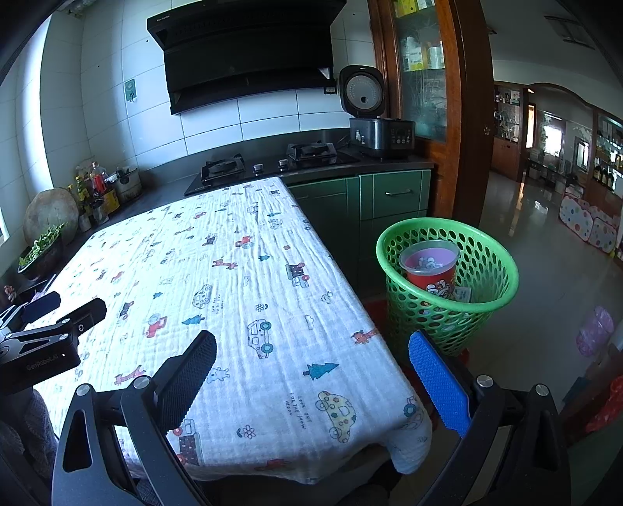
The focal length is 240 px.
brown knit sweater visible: false
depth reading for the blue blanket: not in frame
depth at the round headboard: not found
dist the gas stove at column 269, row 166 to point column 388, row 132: 53.9 cm
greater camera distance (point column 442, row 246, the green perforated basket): the green perforated basket
